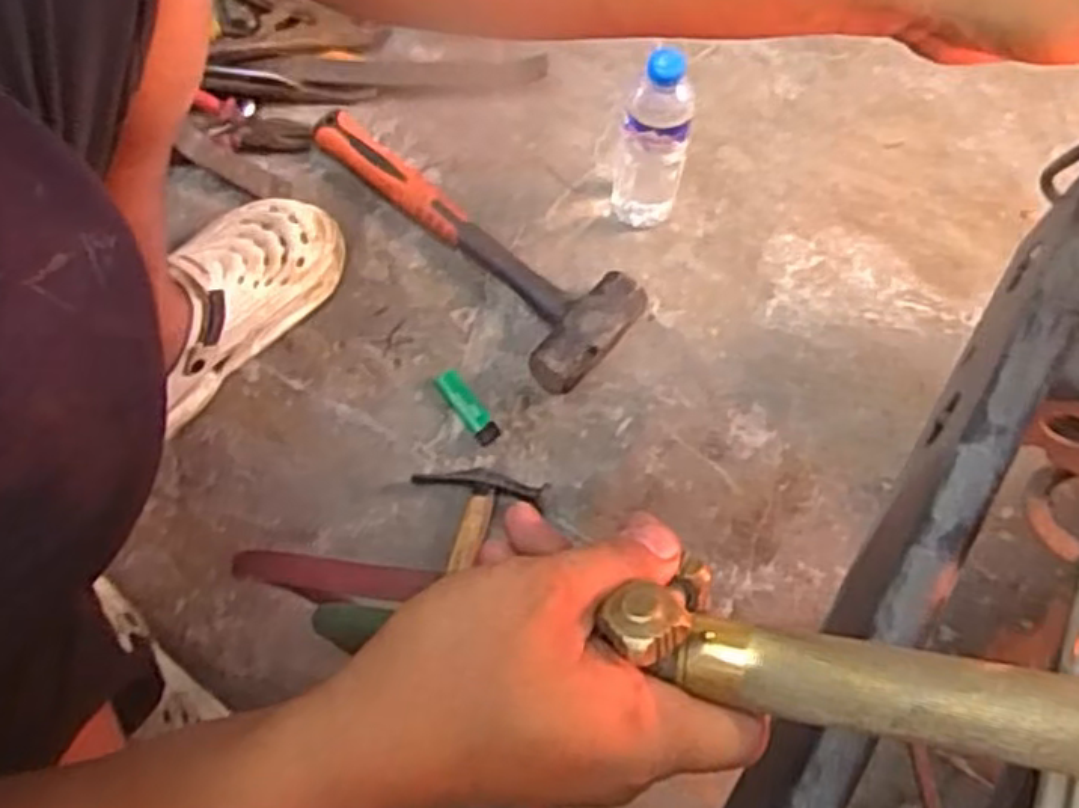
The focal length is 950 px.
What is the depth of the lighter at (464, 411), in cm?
90.2
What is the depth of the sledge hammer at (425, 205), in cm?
95.7
